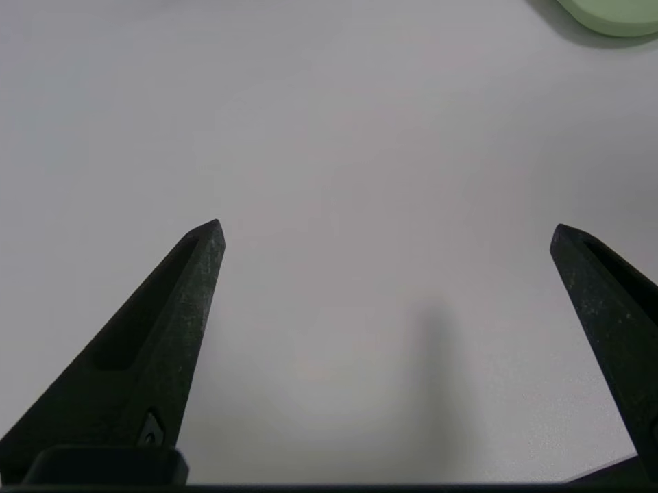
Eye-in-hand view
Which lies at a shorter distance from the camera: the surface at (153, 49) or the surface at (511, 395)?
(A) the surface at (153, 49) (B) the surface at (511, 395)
(B)
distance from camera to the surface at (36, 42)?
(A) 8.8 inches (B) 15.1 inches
(B)
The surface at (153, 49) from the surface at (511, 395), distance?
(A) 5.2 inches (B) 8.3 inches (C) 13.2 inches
(C)
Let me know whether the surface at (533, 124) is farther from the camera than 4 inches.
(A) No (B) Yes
(B)
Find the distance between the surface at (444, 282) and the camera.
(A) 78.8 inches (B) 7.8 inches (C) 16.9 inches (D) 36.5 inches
(B)
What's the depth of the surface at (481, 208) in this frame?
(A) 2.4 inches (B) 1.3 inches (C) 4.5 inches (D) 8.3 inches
(D)
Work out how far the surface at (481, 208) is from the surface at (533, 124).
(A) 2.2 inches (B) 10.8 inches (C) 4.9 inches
(A)
